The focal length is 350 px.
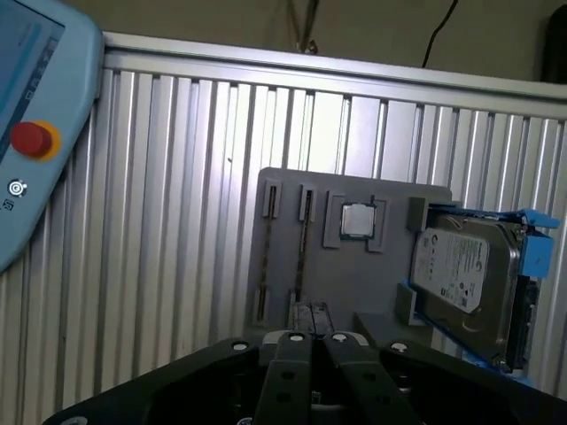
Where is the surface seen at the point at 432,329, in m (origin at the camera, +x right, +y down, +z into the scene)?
(0.165, 0.126, 0.385)

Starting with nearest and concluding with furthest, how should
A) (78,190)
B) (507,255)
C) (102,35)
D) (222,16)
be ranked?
(507,255) → (102,35) → (78,190) → (222,16)

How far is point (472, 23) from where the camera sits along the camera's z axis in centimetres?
106.2

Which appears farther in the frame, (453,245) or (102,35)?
(102,35)

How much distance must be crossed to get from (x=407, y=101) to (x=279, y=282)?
23.4 cm

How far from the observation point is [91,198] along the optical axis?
0.363m

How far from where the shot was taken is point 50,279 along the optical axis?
0.365 metres

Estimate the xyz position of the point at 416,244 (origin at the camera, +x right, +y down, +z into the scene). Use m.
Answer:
(0.138, 0.029, 0.364)

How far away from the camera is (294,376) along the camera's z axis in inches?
3.44

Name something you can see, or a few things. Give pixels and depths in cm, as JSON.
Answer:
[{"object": "gray holder", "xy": [354, 283], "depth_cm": 37.3}]

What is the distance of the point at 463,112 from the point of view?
0.372 metres

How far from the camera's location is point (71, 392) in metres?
0.376

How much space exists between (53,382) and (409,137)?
1.525 ft

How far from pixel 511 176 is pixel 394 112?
0.149 m

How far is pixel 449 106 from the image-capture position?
1.226ft

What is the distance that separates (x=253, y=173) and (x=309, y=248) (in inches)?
3.86

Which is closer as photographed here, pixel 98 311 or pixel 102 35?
pixel 102 35

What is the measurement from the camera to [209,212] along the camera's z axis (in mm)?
369
